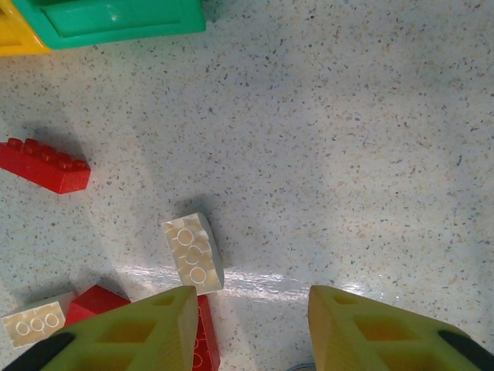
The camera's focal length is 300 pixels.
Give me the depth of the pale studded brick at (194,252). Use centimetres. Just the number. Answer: 23.7
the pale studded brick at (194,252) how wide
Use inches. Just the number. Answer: 1.4
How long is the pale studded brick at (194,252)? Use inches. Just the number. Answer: 2.5
